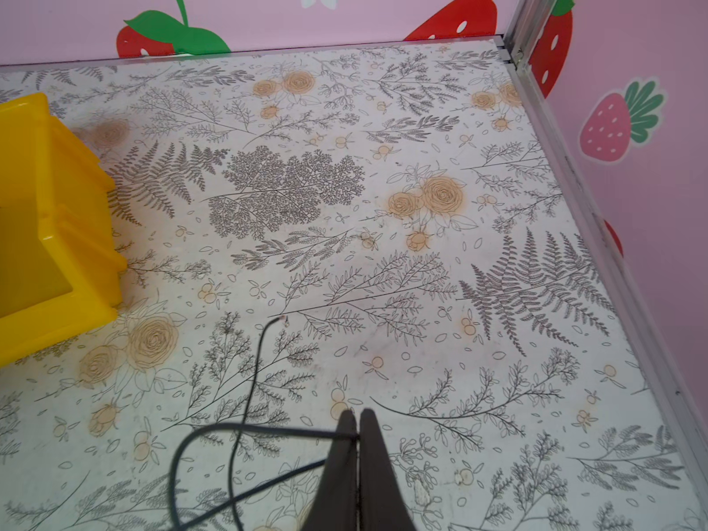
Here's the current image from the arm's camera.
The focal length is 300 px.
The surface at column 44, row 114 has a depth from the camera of 23.3cm.
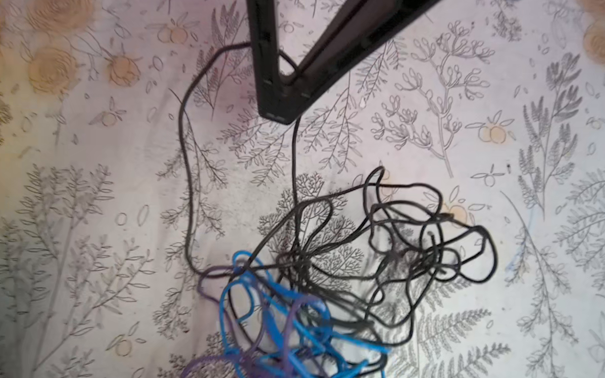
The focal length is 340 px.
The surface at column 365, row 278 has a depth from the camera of 18.3cm.
